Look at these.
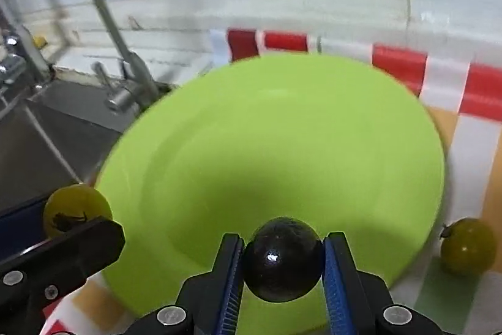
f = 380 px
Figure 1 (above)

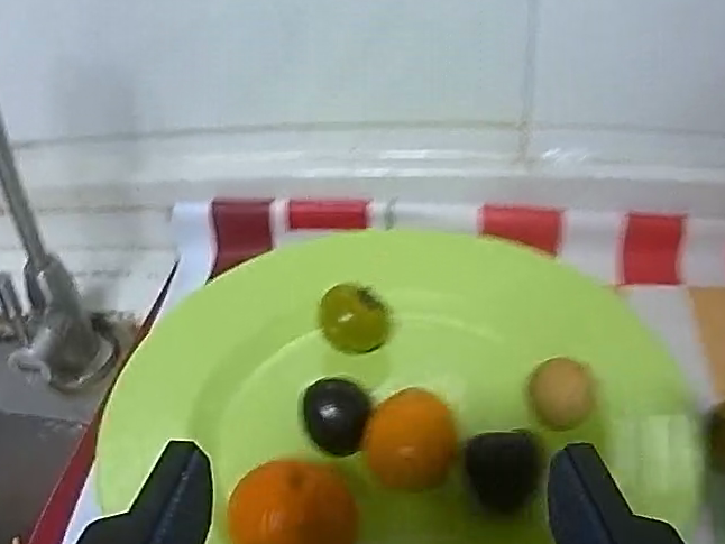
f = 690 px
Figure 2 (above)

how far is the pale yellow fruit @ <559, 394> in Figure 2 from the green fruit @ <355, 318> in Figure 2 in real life Approx. 3.4 inches
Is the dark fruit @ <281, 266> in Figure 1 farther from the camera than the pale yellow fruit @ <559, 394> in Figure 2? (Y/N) N
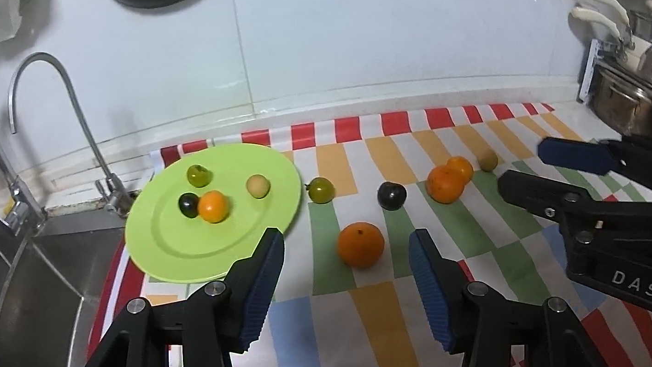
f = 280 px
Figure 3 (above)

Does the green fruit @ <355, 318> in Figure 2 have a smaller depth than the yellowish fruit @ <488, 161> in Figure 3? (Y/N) Y
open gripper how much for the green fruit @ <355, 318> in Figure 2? Approx. 1.2 inches
